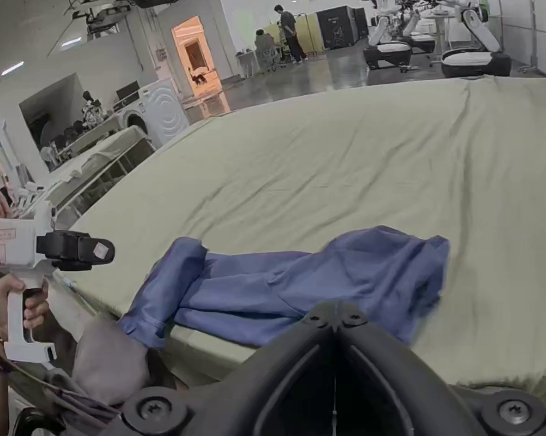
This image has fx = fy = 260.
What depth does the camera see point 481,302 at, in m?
0.219
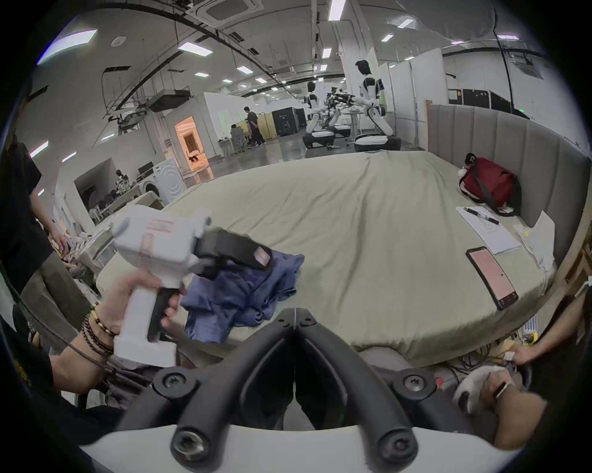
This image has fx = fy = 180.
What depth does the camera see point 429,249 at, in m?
0.313
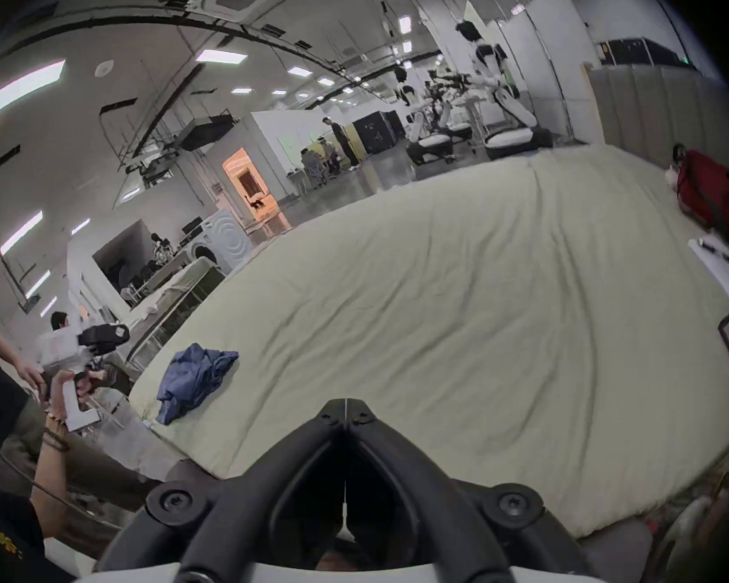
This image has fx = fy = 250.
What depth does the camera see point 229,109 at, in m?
5.268
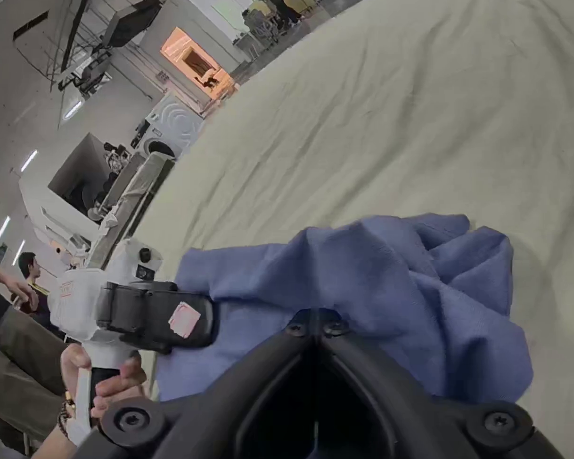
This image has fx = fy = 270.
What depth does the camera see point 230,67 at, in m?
6.254
